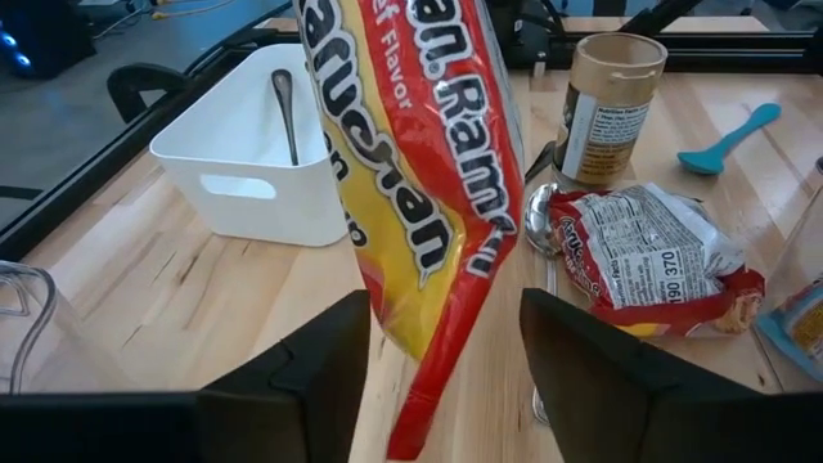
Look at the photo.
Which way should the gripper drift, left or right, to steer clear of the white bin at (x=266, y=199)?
Right.
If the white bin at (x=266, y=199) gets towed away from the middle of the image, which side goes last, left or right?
Right.
